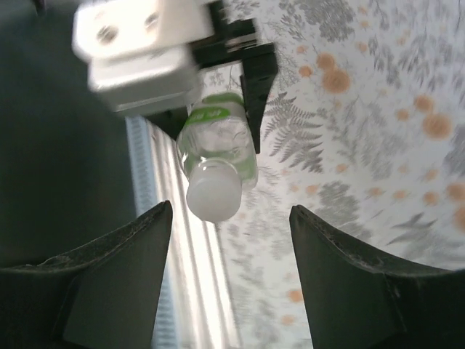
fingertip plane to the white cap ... 15 mm
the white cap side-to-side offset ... left 10 mm
